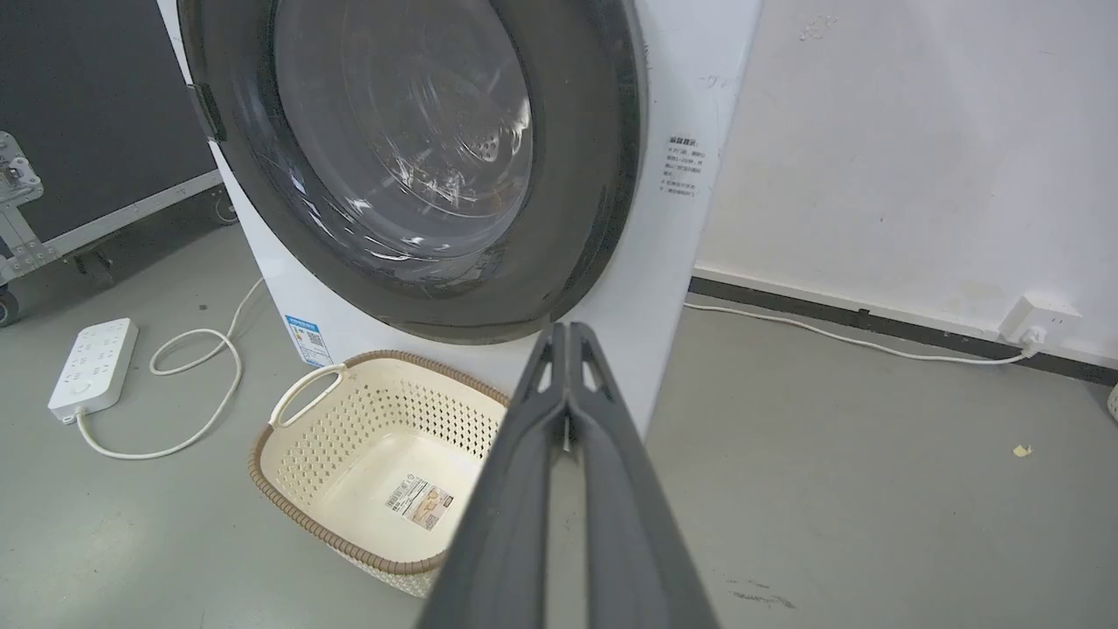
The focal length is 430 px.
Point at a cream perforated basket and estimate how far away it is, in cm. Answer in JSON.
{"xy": [367, 466], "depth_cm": 63.7}
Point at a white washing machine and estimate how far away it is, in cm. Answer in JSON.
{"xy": [467, 142], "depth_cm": 44.5}
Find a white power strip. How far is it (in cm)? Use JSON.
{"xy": [91, 378], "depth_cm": 71.8}
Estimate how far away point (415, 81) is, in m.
0.425
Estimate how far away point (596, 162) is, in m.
0.328
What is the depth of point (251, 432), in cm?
67.9
